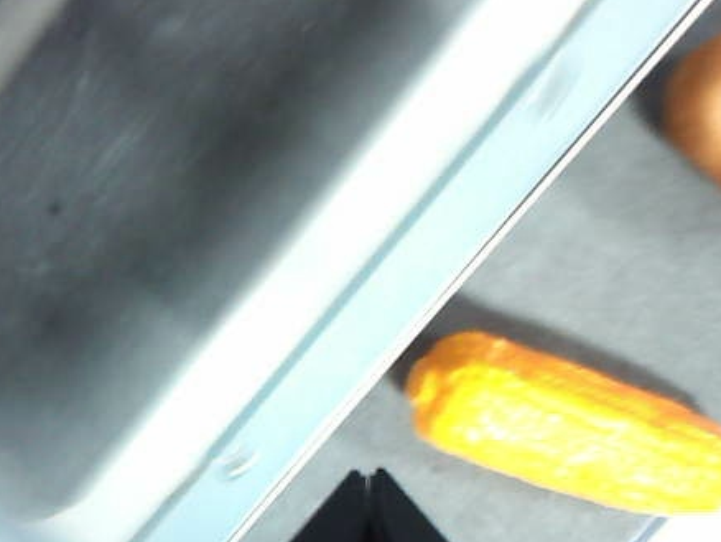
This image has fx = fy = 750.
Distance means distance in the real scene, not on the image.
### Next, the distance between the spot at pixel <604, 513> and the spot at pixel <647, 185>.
5.2 inches

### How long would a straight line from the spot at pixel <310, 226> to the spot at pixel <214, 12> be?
3.1 inches

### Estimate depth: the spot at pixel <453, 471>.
11.5 inches

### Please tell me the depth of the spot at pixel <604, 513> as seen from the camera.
11.8 inches

